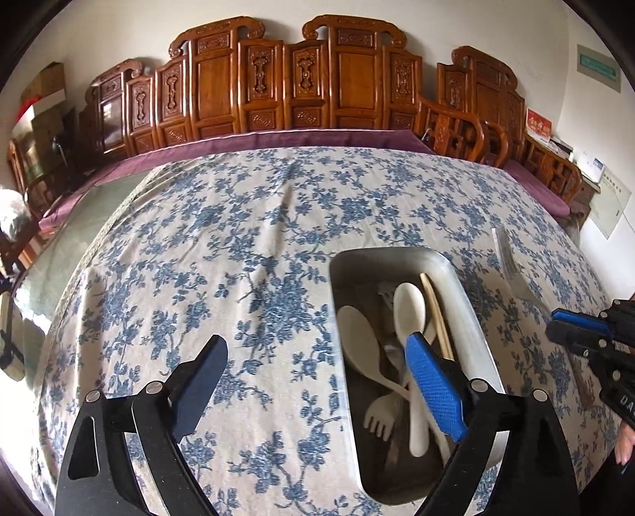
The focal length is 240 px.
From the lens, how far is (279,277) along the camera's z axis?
0.273 m

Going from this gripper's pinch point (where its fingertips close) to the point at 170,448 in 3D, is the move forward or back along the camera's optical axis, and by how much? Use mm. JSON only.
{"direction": "back", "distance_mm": 87}

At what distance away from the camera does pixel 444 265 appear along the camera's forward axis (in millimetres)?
219

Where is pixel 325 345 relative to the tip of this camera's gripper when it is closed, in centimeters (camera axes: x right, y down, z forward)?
(0.8, 3.5, 8.8)

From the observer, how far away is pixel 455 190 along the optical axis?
43.5 centimetres

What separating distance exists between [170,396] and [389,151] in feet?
2.127

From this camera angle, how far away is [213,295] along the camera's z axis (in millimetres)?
253

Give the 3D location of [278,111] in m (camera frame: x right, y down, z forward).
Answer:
(-0.186, -0.770, 0.997)

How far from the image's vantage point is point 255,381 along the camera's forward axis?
19.3 cm

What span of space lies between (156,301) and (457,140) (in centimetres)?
104.6

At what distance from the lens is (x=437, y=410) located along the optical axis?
75 millimetres

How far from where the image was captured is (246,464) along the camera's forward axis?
0.142 m

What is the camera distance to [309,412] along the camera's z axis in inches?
6.94

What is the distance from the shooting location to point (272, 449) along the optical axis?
0.502ft

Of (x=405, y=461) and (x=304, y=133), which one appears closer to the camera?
(x=405, y=461)

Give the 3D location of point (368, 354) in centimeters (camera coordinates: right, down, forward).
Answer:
(4.3, 7.0, 19.2)

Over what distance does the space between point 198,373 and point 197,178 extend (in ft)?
1.598

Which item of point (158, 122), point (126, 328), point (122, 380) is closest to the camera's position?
point (122, 380)

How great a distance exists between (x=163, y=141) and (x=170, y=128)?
0.288 feet

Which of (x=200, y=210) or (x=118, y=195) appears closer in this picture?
(x=200, y=210)

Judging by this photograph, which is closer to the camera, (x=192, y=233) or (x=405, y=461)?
(x=405, y=461)

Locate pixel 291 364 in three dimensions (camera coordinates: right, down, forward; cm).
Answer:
(-2.2, 8.4, 20.6)

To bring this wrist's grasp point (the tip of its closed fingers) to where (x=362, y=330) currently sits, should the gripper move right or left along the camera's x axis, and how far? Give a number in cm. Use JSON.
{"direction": "right", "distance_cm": 4.0}

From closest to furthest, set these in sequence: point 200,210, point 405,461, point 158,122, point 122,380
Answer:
1. point 405,461
2. point 122,380
3. point 200,210
4. point 158,122

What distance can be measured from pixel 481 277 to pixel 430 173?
1.017 feet

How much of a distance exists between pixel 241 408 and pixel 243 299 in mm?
114

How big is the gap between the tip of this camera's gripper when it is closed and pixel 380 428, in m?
0.096
